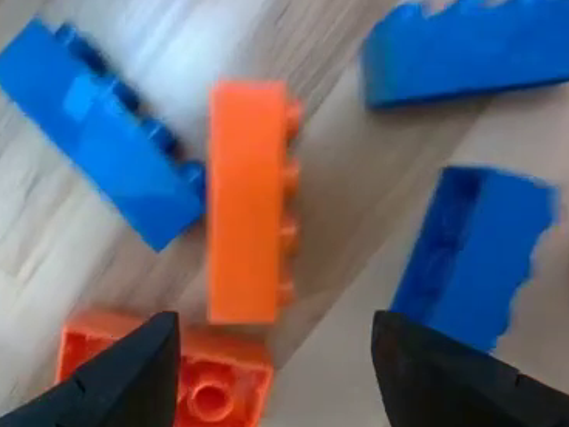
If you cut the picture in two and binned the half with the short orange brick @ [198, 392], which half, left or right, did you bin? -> left
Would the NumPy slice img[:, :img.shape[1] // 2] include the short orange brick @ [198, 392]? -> yes
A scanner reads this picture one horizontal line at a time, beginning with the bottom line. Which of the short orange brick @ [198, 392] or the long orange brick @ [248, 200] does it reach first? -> the short orange brick
